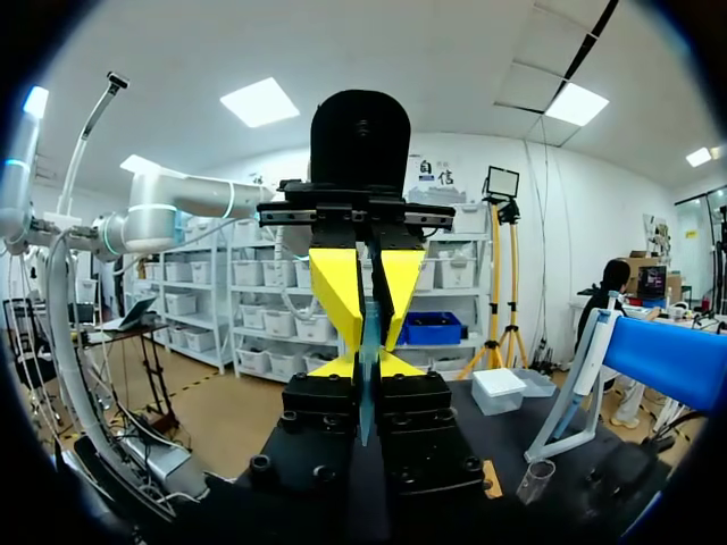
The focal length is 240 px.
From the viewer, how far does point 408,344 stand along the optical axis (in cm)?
172.6

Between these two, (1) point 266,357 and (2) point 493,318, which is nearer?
(2) point 493,318

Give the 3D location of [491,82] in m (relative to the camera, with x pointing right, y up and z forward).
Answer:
(1.027, 1.523, 1.363)

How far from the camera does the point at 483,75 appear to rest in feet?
4.28

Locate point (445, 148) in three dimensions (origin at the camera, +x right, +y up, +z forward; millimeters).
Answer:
(847, 1272, 2301)

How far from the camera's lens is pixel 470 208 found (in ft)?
5.63

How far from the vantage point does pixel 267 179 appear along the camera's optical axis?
8.717 feet

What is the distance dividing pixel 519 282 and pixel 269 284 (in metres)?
2.45

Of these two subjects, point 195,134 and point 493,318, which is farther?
point 195,134

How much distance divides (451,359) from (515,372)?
1.58 meters

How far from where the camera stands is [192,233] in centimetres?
226.7

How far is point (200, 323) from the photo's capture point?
214.8cm

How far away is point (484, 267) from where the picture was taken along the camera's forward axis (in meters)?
2.07

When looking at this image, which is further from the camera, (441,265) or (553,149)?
(553,149)

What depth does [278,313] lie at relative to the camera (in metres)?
1.87

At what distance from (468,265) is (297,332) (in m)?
1.50

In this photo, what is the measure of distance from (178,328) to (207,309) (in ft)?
1.67

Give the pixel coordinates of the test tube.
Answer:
(366,342)
